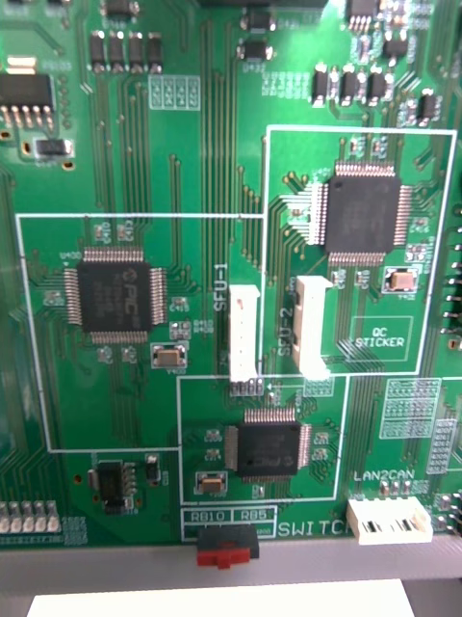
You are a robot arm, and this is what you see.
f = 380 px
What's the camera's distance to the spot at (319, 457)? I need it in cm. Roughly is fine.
The camera is 6 cm from the spot at (319, 457).
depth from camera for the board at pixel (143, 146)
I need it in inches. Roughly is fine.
I'd estimate 2 in.
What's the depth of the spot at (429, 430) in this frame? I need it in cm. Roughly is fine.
Around 6 cm.
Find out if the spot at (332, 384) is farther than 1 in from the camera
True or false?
True.
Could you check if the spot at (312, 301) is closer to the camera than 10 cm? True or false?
True.
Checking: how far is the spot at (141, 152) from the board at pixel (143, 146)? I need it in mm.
I get 1 mm.
